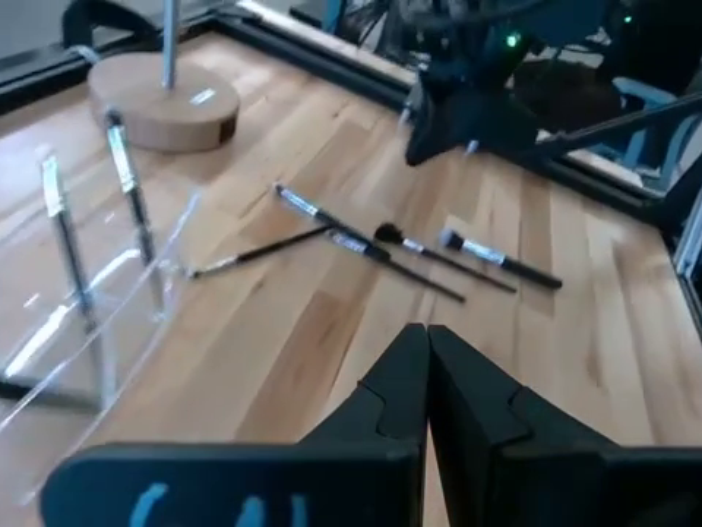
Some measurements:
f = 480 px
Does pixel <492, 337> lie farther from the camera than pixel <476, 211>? no
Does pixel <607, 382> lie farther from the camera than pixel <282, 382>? yes
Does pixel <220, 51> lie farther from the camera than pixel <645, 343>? yes
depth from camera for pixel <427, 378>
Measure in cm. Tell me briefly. Maybe 7.9 centimeters.
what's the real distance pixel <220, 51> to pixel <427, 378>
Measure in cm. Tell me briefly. About 70.5 centimeters, straight-line.
